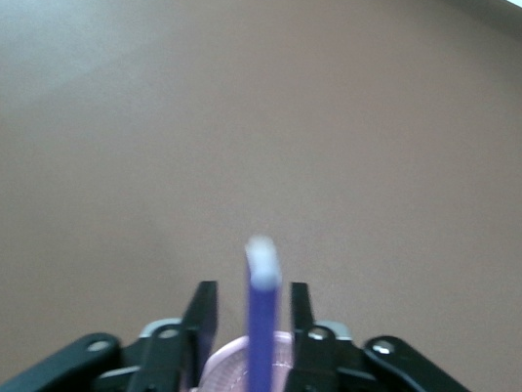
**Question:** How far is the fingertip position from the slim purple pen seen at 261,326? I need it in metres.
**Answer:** 0.019m.

